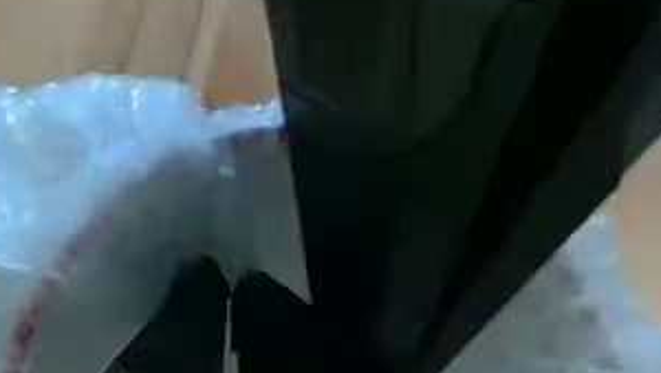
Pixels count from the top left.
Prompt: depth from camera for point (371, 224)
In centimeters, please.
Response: 7.5 cm

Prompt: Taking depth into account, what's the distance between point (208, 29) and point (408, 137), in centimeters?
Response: 12.3 cm

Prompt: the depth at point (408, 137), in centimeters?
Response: 6.6 cm

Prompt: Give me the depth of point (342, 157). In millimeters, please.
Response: 71 mm

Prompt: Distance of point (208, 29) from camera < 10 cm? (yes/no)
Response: no

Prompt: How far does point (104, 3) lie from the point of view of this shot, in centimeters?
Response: 16.9 cm

